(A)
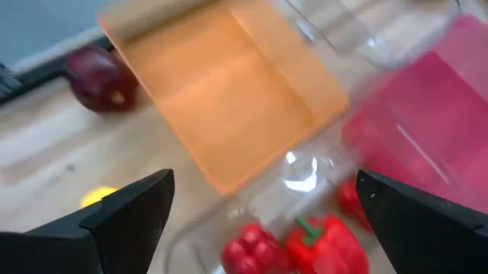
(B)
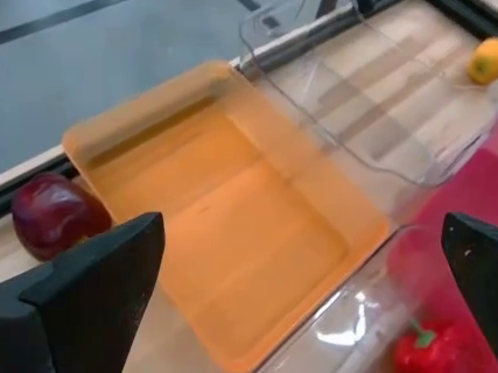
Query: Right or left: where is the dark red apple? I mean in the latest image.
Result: left
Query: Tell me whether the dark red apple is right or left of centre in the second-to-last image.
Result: left
